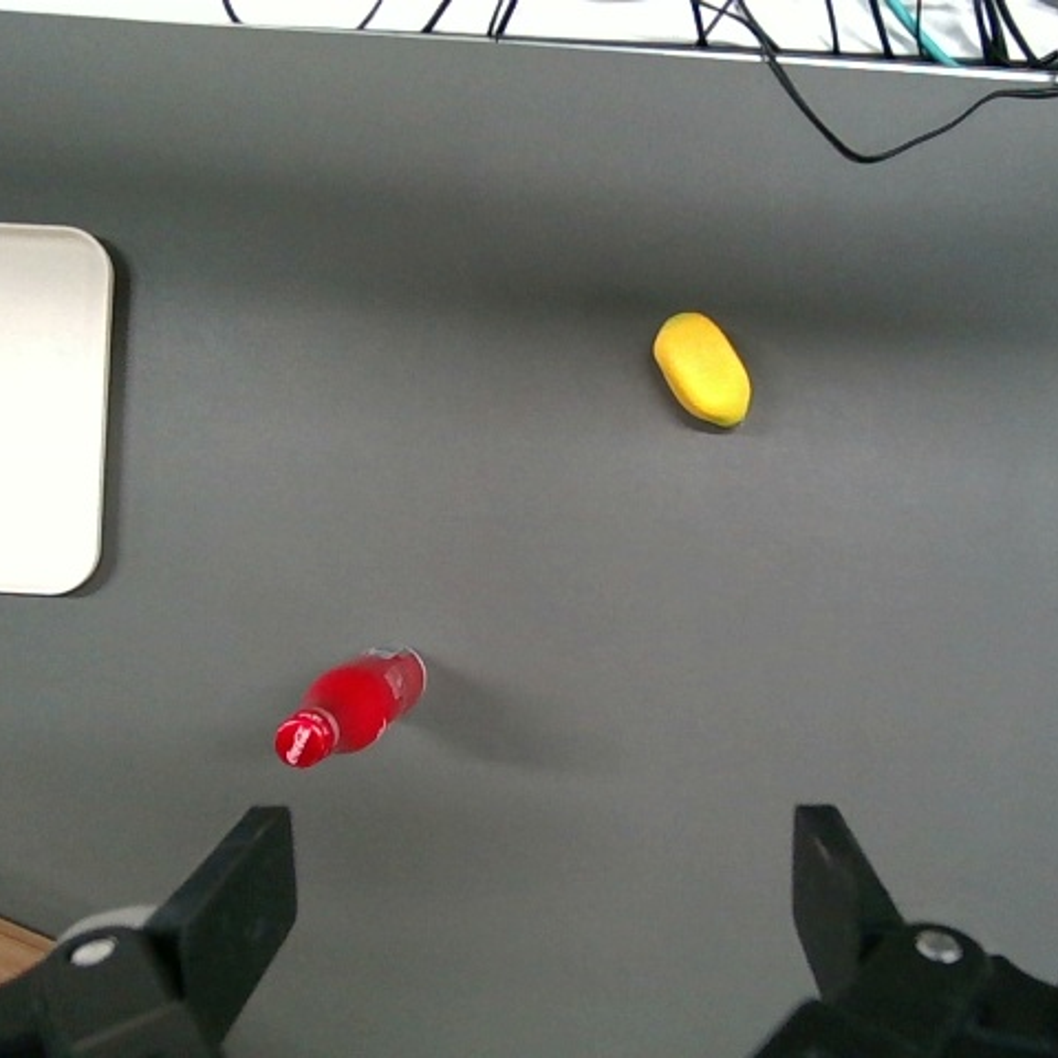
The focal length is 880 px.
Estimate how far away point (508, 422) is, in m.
0.631
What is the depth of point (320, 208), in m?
0.630
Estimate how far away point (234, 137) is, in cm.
63.0
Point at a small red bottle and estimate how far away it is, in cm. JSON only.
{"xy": [347, 706], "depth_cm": 50.6}
